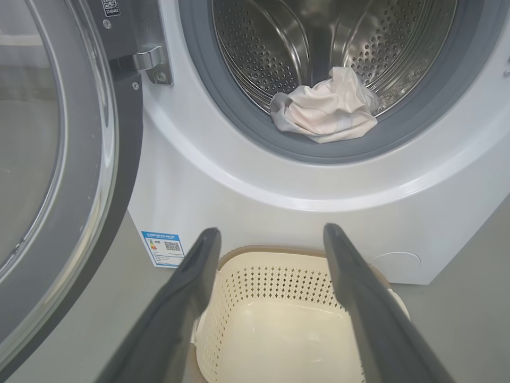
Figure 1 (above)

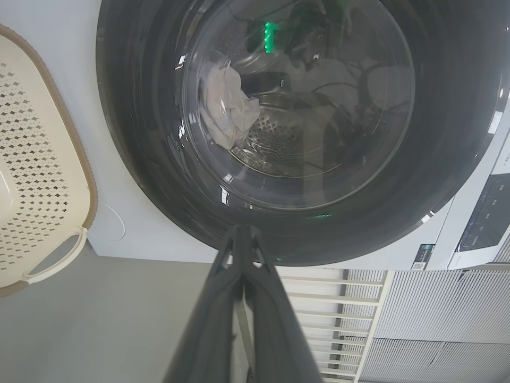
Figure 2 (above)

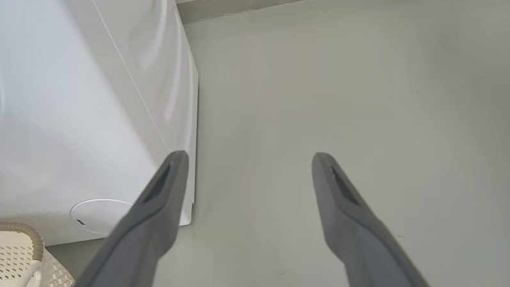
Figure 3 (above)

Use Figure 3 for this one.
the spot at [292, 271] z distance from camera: 41.2 cm.
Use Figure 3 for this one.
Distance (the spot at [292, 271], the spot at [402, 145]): 26.8 cm.
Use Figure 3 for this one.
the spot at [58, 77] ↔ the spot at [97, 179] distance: 14.6 cm.
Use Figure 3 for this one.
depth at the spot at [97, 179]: 36.1 cm.
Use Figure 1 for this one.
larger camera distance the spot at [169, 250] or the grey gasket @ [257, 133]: The spot at [169, 250].
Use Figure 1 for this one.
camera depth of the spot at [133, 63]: 24.2 cm.
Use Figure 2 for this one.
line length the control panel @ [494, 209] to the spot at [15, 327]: 73.7 cm.
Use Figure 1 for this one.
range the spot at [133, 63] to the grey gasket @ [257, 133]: 14.6 cm.
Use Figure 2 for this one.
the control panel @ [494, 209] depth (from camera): 36.1 cm.
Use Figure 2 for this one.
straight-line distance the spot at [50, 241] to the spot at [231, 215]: 25.6 cm.
